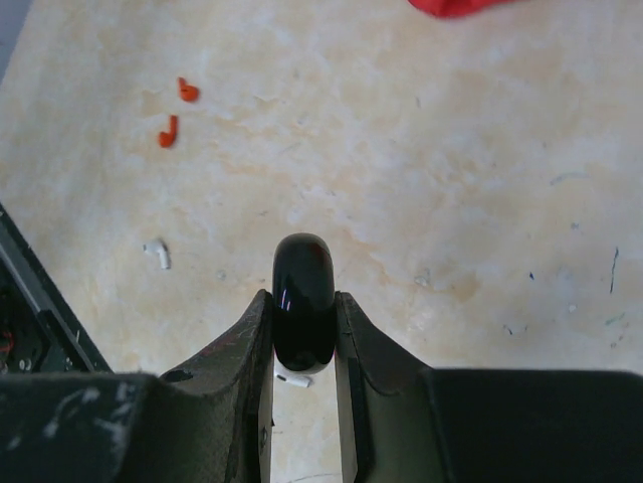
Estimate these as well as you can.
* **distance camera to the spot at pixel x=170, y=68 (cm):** 38.8
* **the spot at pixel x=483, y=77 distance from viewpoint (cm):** 24.4
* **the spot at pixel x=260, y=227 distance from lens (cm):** 31.9
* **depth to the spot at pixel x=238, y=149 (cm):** 33.7
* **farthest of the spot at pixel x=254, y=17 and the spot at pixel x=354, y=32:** spot at pixel x=254, y=17
